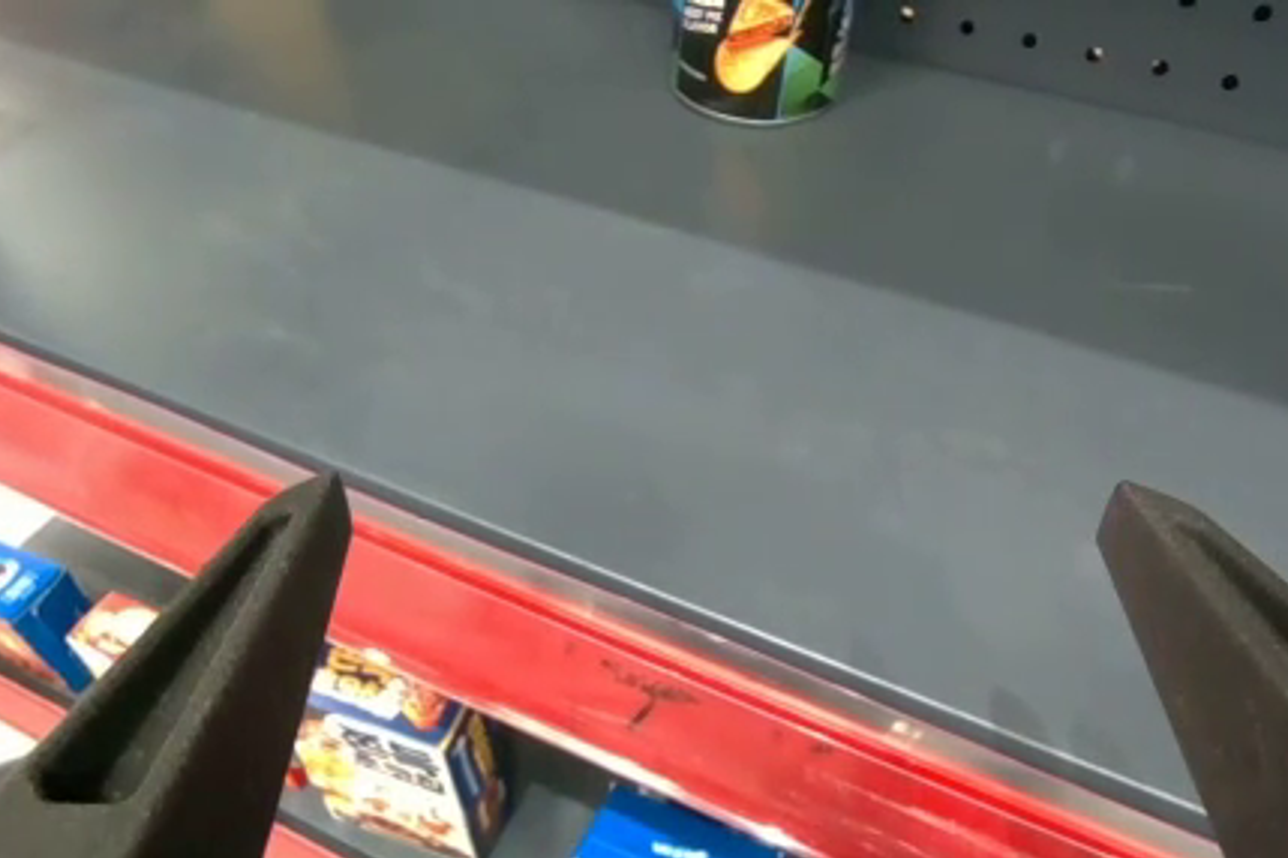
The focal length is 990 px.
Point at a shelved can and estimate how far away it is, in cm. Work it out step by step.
Pixel: (764, 46)
Edges: (677, 63), (842, 63)
Apparent size = 842 - 677 = 165 px
Physical size: about 6.6 cm
Distance from the camera = focal length * physical size / apparent size = 990 * 6.6 / 165 = 39.6 cm
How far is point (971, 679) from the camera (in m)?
0.248
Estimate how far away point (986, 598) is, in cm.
26.3
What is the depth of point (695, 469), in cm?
28.4
